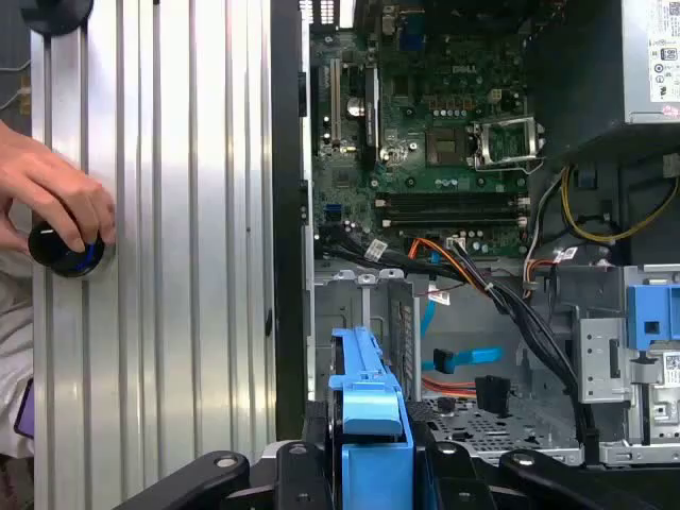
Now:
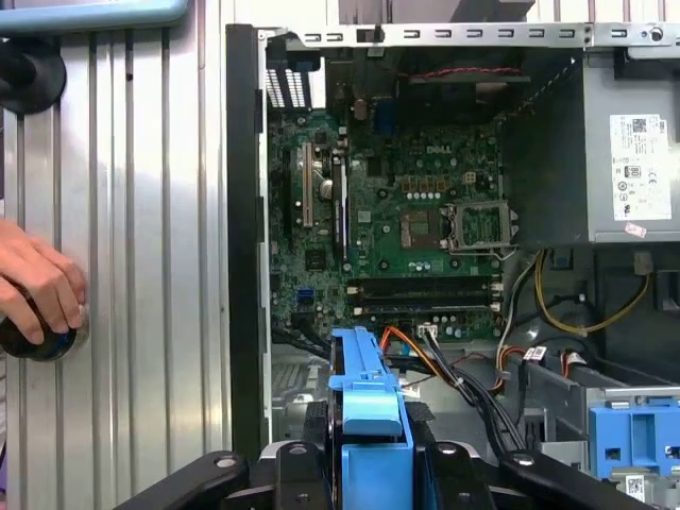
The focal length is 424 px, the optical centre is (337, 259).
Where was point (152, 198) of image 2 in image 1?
[179, 119]
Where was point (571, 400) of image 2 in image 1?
[605, 285]
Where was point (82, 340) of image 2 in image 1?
[107, 261]
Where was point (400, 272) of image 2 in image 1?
[426, 189]
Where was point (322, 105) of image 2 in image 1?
[349, 25]
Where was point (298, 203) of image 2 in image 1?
[326, 119]
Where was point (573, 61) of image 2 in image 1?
out of view
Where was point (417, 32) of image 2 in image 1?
out of view
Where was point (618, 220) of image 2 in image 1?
[655, 102]
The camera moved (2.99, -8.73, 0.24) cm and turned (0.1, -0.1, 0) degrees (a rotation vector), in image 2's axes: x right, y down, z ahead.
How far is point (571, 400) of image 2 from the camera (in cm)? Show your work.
In image 1: (605, 285)
Lens distortion: small
With the camera's turn undone = (605, 285) rotated by (-0.1, 0.1, 0) degrees = (606, 286)
Shift in y = 286 - 400 = -114 px
Pixels from centre = 286 - 259 = 27 px
Depth = (focal length × move down - pixels from centre × move ahead) / shift = (424 × (-8.73) - 27 × 0.24) / (-114) = (-3701.52 - 6.48) / (-114) = -3708 / (-114) = 32.5 cm
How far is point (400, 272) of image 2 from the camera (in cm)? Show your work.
In image 1: (426, 189)
Lens distortion: small
With the camera's turn undone = (426, 189) rotated by (-0.1, 0.1, 0) degrees = (427, 190)
Shift in y = 190 - 272 = -82 px
Pixels from centre = 190 - 259 = -69 px
Depth = (focal length × move down - pixels from centre × move ahead) / shift = (424 × (-8.73) - (-69) × 0.24) / (-82) = (-3701.52 - (-16.56)) / (-82) = -3684.96 / (-82) = 44.9 cm
